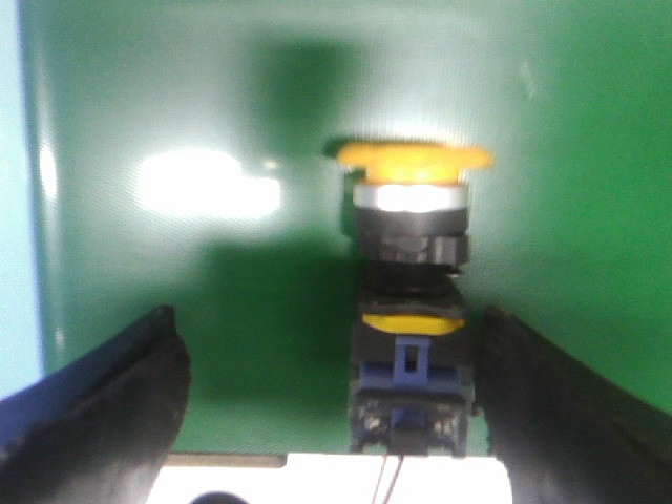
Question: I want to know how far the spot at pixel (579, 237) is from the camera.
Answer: About 15.8 cm

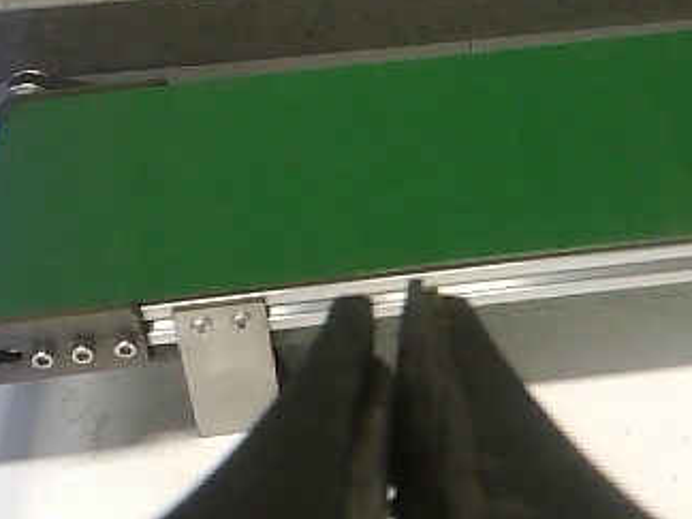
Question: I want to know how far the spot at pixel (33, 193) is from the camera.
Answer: About 44.5 cm

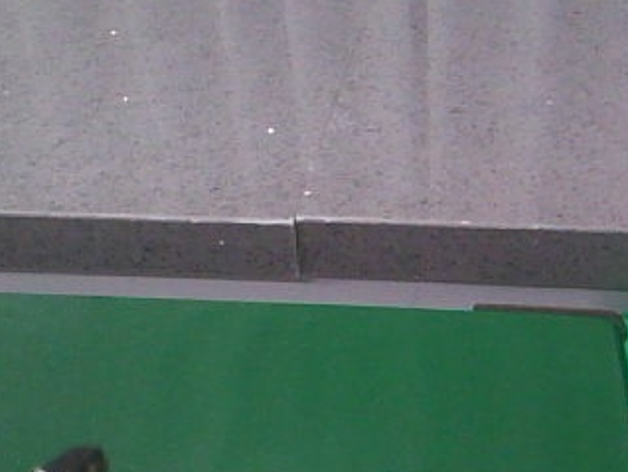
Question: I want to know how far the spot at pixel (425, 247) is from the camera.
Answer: About 54.8 cm

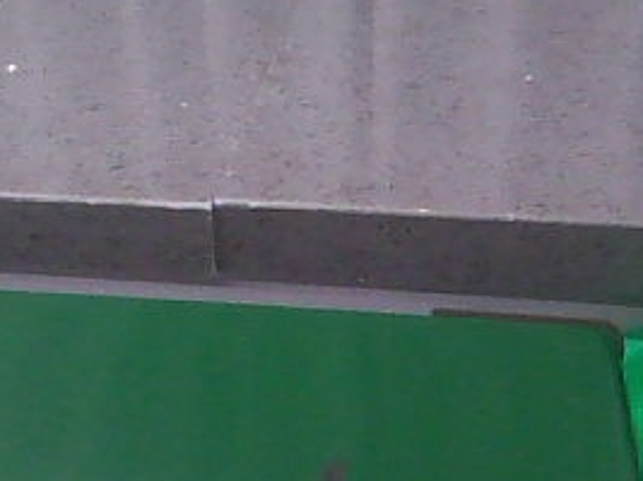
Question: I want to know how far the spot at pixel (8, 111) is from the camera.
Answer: About 63.2 cm

